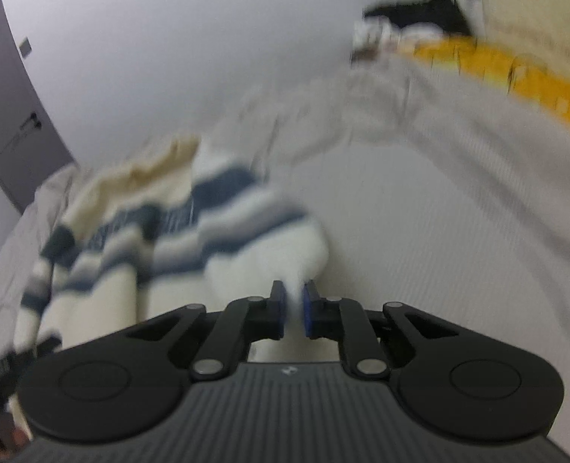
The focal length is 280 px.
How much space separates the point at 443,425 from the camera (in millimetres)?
37

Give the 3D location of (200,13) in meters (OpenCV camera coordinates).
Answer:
(-0.365, -0.915, 0.882)

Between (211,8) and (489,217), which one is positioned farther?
(211,8)

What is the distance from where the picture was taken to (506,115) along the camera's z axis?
27.6 centimetres

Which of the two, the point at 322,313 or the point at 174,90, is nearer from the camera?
the point at 322,313

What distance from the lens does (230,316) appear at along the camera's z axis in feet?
0.283

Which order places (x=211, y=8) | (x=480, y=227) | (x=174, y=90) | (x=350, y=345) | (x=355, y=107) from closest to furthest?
(x=350, y=345), (x=480, y=227), (x=355, y=107), (x=211, y=8), (x=174, y=90)

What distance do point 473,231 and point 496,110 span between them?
20.0 centimetres

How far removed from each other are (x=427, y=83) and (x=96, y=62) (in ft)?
4.590

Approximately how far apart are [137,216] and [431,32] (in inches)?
39.04

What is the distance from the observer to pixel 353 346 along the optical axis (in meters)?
0.067

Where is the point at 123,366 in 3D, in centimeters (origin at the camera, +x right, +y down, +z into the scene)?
(-3.8, 3.2, 5.3)

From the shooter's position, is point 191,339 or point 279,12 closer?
point 191,339

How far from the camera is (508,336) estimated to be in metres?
0.177

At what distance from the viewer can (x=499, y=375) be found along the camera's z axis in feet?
0.145

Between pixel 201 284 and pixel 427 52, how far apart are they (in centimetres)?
71.4

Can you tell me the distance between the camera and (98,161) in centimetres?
131.4

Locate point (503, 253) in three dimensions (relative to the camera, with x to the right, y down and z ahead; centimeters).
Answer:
(23.2, 2.5, 23.3)

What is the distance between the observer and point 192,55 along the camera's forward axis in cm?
101.4

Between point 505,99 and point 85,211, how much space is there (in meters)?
0.808

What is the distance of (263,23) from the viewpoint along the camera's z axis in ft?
3.110

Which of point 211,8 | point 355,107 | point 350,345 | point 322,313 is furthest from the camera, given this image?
point 211,8

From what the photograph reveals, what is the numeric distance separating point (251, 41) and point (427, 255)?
1150 millimetres
